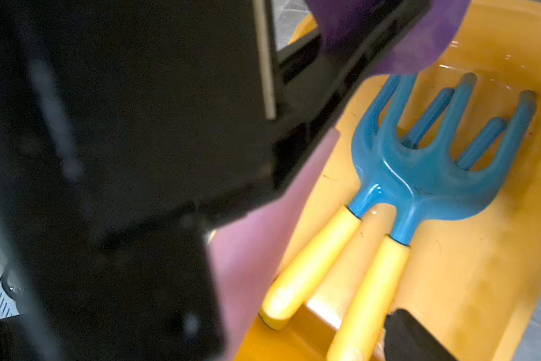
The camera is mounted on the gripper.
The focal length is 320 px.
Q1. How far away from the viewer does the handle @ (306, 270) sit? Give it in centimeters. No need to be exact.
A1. I'd estimate 23 centimeters.

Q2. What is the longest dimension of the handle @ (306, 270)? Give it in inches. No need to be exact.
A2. 4 inches end to end.

